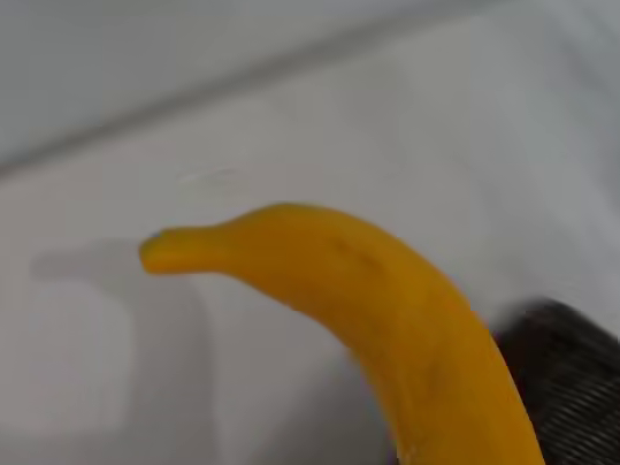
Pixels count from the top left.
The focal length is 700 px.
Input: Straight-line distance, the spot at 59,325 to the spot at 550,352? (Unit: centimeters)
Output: ~25.4 centimeters
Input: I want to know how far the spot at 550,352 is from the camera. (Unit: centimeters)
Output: ~36.1 centimeters
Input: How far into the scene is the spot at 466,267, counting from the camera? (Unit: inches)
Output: ~18.3 inches
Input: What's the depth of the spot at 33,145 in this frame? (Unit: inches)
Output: ~15.7 inches
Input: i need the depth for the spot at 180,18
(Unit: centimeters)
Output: ~37.5 centimeters
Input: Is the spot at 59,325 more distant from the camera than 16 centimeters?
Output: Yes
